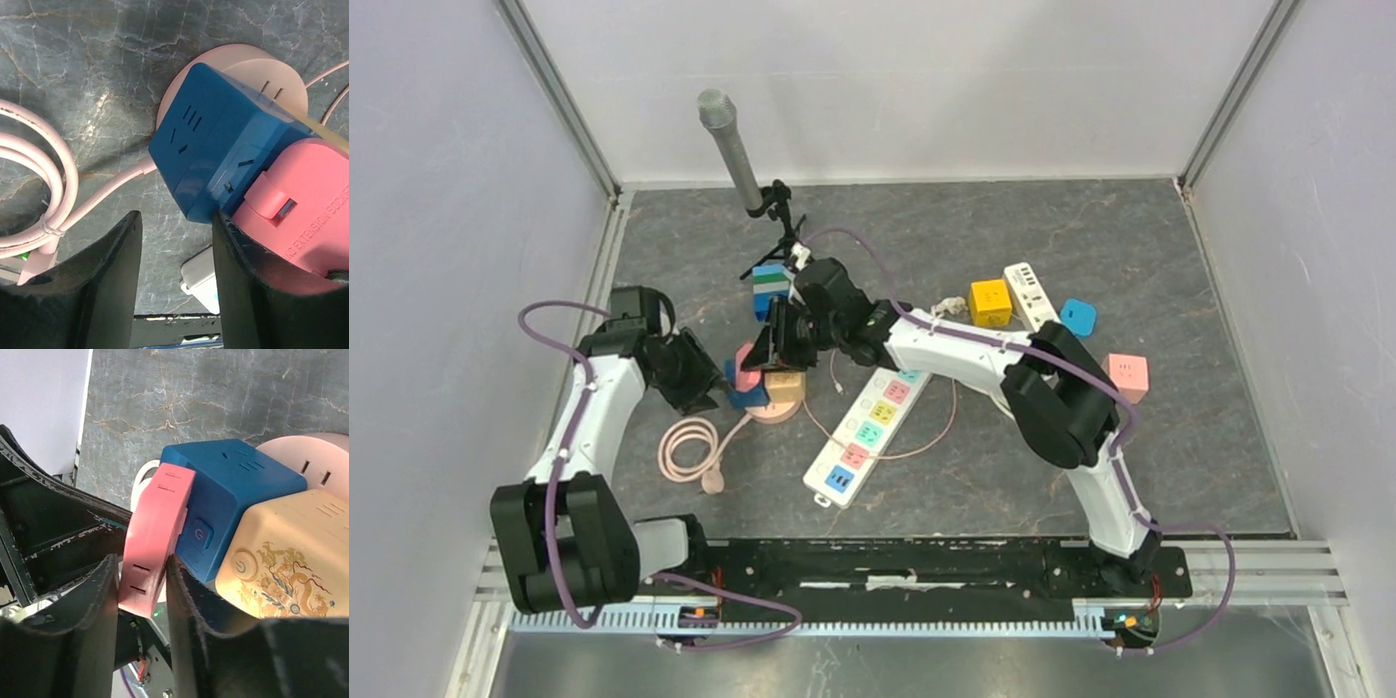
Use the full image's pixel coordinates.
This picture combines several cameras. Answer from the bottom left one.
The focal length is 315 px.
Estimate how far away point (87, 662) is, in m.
0.065
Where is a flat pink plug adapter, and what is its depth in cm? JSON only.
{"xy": [159, 523], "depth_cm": 12.4}
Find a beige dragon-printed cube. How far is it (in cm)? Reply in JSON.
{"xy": [312, 552], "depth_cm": 11.4}
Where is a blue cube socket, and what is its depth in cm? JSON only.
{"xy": [240, 487], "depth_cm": 14.1}
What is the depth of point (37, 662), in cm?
4.5
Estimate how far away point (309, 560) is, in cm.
11.6
